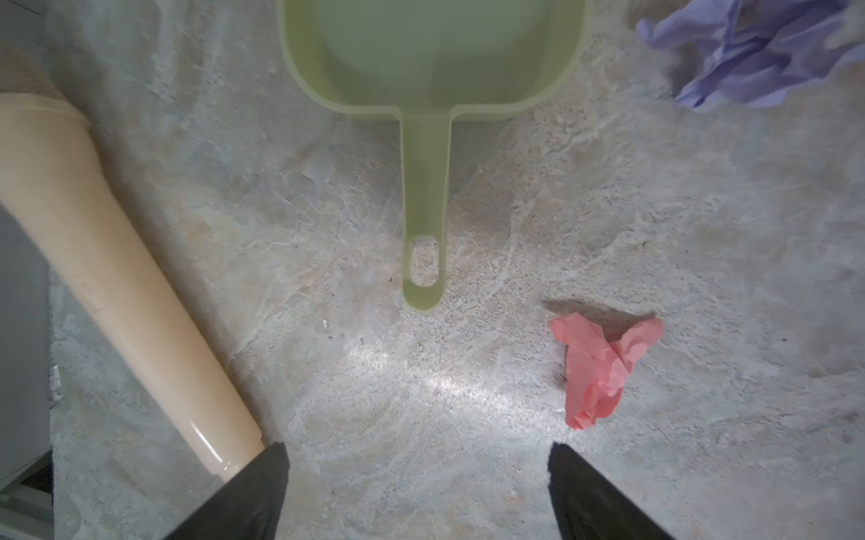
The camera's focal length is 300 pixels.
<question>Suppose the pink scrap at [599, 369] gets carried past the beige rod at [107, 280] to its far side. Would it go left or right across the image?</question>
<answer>left</answer>
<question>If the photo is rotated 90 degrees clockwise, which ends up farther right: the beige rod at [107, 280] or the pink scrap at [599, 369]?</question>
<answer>the beige rod</answer>
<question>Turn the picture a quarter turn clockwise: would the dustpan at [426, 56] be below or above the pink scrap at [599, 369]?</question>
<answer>above</answer>
